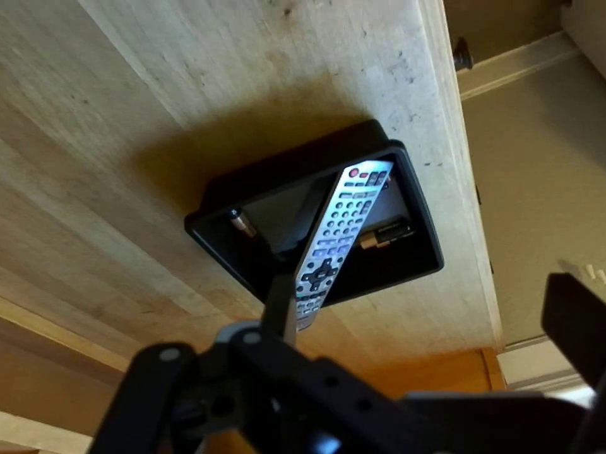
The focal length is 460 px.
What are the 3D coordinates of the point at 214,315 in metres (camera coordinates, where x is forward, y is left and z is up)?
(0.525, 0.098, -0.099)

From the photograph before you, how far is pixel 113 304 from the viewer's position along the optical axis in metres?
0.484

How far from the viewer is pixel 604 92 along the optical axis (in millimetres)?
997

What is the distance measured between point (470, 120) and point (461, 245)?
2.327 ft

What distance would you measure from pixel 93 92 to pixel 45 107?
33mm

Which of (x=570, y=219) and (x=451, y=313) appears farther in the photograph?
(x=570, y=219)

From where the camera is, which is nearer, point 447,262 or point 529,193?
point 447,262

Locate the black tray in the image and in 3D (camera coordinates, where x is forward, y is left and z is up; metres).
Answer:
(301, 164), at (0.325, 0.001, 0.043)

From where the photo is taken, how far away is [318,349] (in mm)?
633

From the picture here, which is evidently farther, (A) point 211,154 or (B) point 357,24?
(A) point 211,154

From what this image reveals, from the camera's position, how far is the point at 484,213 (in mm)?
922

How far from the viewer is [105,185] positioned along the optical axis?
35.6cm

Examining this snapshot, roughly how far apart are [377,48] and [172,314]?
359 millimetres

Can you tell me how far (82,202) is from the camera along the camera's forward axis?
1.202ft

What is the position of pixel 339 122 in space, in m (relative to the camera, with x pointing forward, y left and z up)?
(0.334, -0.027, 0.075)

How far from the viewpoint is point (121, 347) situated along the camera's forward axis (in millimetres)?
558

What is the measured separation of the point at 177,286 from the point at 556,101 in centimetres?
96.7

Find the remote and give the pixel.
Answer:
(336, 239)

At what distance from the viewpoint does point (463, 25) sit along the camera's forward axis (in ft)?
3.591
